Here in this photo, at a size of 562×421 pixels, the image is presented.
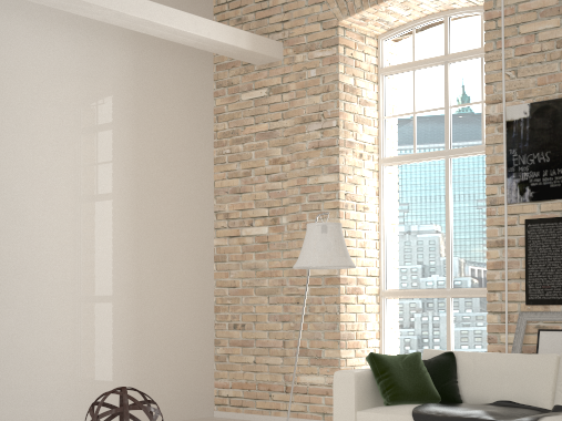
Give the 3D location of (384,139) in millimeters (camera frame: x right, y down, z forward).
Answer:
(980, -678, 9732)

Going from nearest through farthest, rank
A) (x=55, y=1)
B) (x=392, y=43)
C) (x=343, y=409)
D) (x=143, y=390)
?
(x=343, y=409) → (x=55, y=1) → (x=143, y=390) → (x=392, y=43)

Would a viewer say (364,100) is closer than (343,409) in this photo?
No

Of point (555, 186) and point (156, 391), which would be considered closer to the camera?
point (555, 186)

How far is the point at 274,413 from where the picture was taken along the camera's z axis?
30.9 feet

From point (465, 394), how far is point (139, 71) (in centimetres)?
454

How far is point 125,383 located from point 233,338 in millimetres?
1324

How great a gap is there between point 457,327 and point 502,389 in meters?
2.54

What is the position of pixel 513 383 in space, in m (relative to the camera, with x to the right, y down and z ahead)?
(1.51, 1.14, 6.54)

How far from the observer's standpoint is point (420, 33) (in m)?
9.60

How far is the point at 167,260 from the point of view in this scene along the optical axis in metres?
9.55

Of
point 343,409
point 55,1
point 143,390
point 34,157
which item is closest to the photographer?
point 343,409

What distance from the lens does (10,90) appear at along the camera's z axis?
8.23 meters

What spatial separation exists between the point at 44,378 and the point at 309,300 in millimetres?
2575

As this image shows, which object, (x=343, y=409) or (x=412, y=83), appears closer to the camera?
(x=343, y=409)

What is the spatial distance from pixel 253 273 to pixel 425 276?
5.43 feet

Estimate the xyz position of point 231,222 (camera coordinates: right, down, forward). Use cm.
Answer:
(-51, 12, 996)

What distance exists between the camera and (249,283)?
9750 millimetres

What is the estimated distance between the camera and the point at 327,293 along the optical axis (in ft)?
30.1

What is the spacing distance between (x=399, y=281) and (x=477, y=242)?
872 millimetres

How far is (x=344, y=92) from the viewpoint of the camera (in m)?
9.34

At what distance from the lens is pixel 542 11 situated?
812 cm

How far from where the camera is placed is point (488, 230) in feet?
27.0
